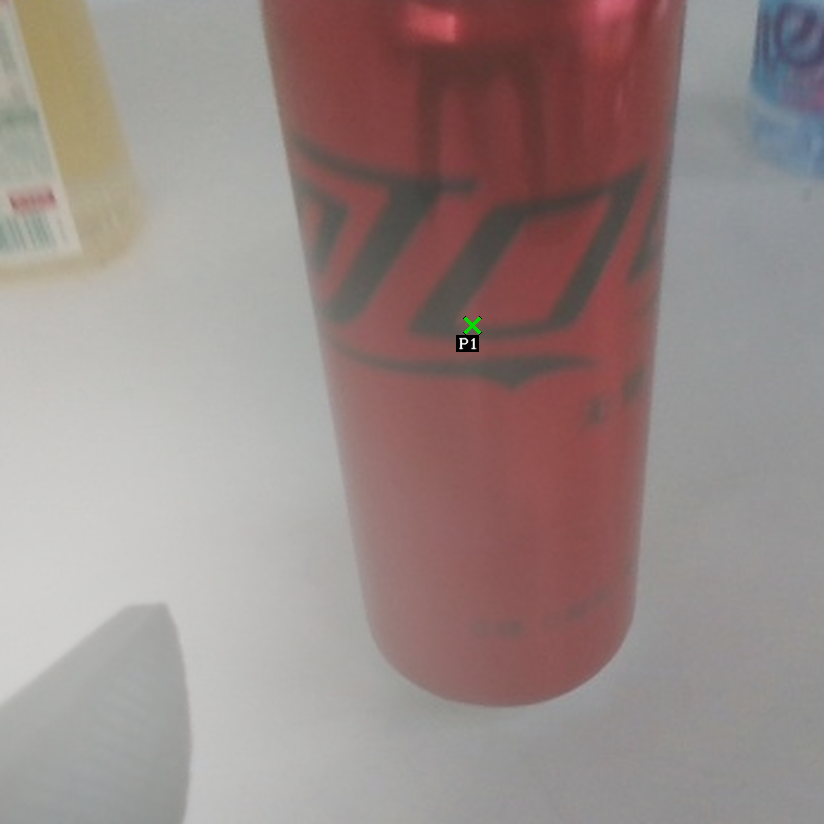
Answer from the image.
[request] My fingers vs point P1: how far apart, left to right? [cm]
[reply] 0.5 cm to the left
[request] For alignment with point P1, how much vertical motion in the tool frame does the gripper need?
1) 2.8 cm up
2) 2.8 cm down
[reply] 1) 2.8 cm up
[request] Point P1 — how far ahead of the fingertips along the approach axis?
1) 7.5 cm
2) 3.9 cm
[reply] 2) 3.9 cm
